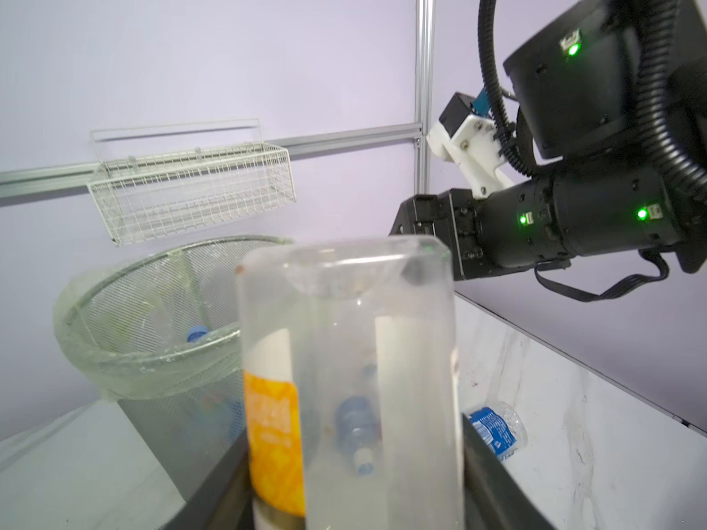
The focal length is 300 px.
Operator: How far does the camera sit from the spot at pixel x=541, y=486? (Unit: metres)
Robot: 0.403 metres
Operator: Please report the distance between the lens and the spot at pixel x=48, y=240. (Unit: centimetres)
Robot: 50.4 centimetres
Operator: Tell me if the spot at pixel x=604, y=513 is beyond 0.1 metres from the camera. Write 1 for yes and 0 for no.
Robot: 1
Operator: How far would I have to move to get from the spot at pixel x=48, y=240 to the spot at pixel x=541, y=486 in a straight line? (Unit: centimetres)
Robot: 82.8 centimetres
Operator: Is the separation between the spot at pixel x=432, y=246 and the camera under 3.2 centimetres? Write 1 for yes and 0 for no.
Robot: 0
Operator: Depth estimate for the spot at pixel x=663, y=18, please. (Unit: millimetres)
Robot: 121 millimetres
